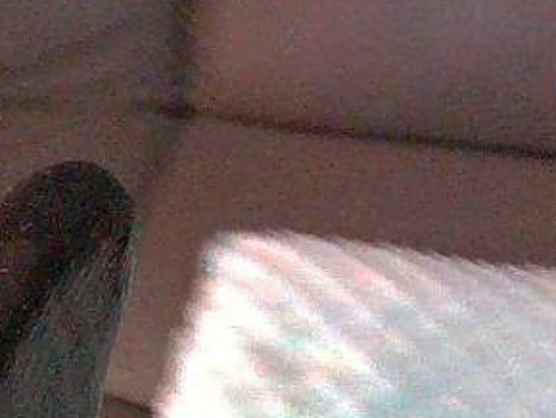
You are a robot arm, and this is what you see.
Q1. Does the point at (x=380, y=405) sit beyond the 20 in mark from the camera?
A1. no

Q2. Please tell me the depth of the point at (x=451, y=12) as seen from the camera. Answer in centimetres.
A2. That's 58.1 cm.

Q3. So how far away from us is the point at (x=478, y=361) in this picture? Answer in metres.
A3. Maybe 0.328 m.

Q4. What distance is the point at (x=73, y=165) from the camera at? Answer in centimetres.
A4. I'd say 10.0 cm.

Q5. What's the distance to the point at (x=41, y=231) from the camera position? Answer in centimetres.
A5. I'd say 8.3 cm.

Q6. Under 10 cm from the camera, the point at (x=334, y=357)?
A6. no

